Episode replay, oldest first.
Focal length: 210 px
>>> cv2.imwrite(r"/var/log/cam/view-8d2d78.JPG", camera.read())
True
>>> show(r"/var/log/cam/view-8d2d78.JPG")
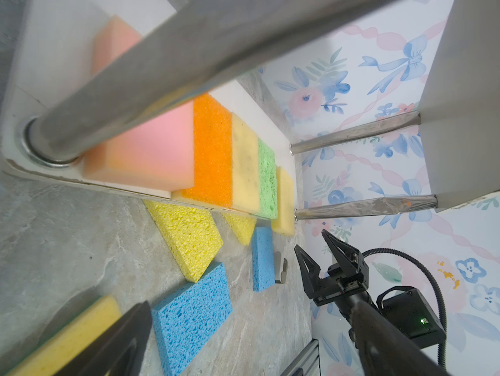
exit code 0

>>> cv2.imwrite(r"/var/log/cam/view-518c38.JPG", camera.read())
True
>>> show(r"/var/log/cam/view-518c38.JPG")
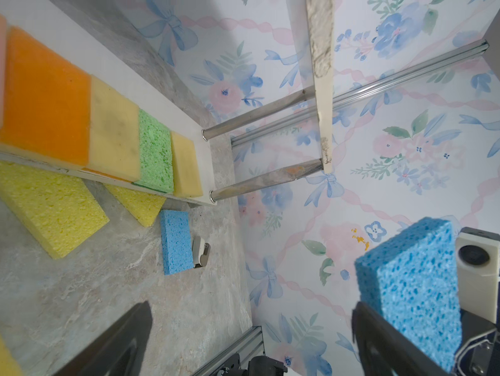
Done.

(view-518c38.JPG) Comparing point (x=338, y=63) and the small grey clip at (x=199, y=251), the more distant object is point (x=338, y=63).
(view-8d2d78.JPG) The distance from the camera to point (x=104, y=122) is 3 in.
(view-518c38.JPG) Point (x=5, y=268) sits 8 in from the camera.
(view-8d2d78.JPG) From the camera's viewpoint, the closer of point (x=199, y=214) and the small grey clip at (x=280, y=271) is point (x=199, y=214).
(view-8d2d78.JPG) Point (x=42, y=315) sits 6 in from the camera.
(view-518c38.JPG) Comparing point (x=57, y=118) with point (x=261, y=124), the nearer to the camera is point (x=57, y=118).
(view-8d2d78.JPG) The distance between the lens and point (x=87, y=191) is 8 in.
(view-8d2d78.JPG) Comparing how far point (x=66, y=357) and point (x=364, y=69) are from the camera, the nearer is point (x=66, y=357).
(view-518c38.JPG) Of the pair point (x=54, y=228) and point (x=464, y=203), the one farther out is point (x=464, y=203).
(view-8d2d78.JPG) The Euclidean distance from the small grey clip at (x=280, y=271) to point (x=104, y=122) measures 18 in.
